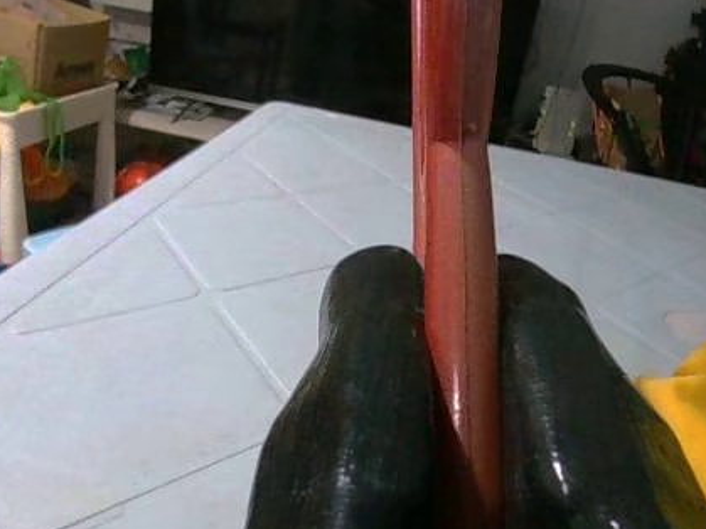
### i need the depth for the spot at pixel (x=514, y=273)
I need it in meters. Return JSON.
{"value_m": 0.081}

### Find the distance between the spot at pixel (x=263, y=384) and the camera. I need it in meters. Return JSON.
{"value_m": 0.292}

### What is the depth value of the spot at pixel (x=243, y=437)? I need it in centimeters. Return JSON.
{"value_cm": 26.0}

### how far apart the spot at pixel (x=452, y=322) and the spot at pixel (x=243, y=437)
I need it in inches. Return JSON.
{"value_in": 8.1}

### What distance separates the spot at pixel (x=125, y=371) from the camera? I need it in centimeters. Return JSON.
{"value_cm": 28.4}

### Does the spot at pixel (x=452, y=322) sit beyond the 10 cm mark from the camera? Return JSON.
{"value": false}

